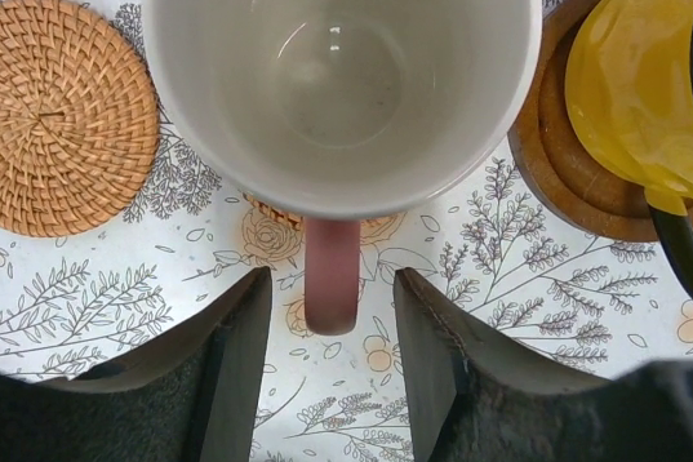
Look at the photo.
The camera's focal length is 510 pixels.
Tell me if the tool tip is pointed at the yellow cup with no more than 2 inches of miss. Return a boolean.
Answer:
False
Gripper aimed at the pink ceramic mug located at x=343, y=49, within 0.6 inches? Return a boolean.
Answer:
False
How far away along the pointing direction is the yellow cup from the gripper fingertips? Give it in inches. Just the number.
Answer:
1.4
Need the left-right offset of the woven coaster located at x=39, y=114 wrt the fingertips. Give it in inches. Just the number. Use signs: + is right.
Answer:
-4.8
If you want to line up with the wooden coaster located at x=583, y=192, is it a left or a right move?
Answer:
right
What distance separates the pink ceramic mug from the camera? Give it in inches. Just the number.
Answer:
6.9
